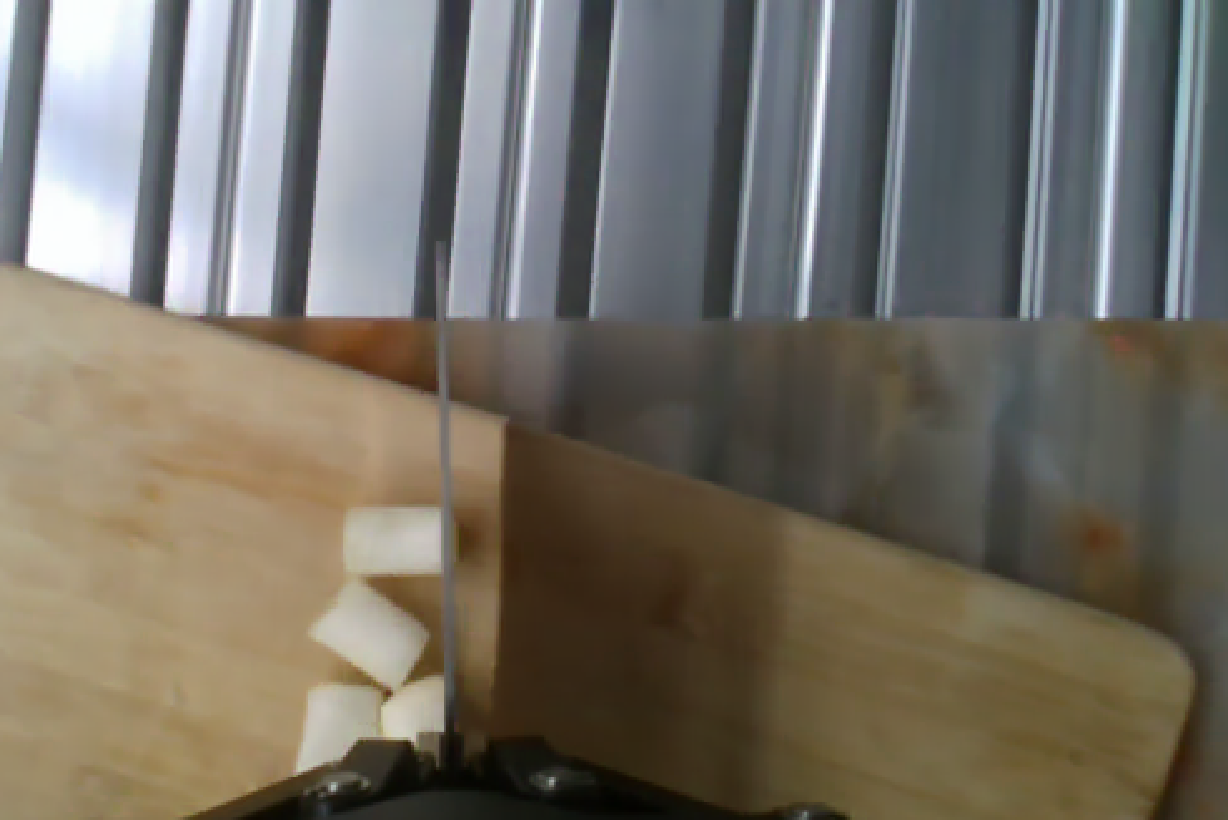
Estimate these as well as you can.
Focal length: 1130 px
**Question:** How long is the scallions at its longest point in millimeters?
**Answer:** about 26 mm

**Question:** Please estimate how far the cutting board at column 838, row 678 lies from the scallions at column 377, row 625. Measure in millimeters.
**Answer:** about 118 mm

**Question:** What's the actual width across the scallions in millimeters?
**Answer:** about 18 mm

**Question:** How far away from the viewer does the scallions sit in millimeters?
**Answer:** about 281 mm

